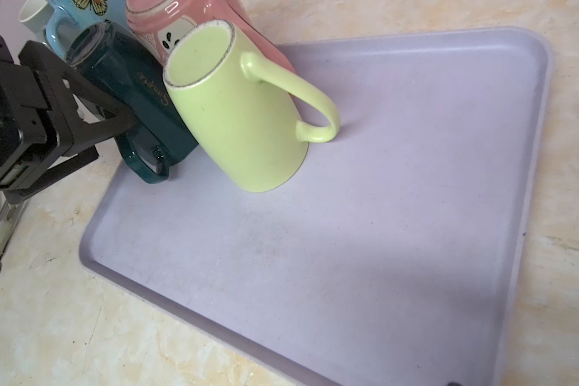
The side of the image the handle at 261,71 must move toward to reach the tray at 349,274 is the right.
To get the light green mug at 227,88 to the position of the handle at 261,71, move it in camera terms 2.1 cm to the right, 1.0 cm up and 0.0 cm back.
The tray at 349,274 is the target; the vertical direction the handle at 261,71 needs to travel in the image is down.
